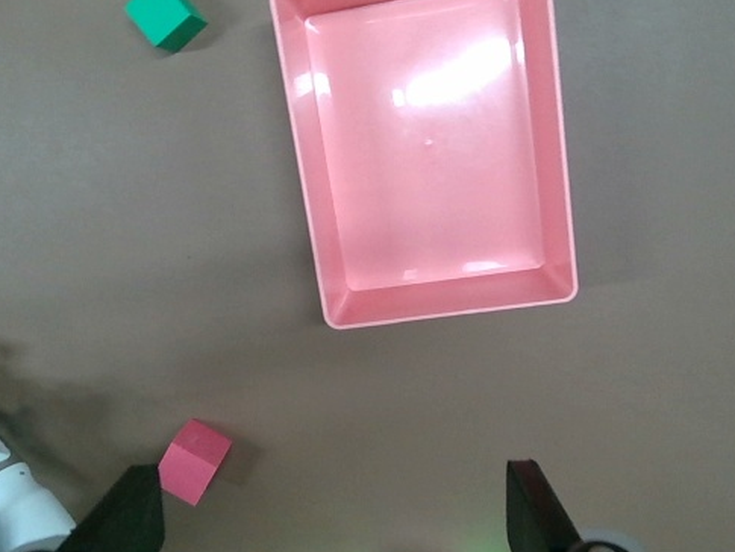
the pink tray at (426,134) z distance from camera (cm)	61.7
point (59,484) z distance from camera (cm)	76.7
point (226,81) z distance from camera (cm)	62.3
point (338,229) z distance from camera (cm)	65.2
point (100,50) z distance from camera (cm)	62.7
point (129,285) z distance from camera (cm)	69.1
